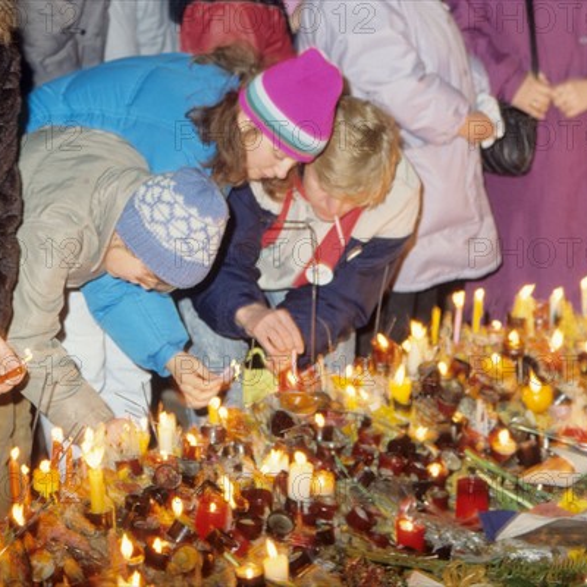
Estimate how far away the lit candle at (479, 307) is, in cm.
394.3
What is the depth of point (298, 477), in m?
2.92
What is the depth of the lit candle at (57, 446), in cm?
294.7
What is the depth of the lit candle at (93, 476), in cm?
279.7
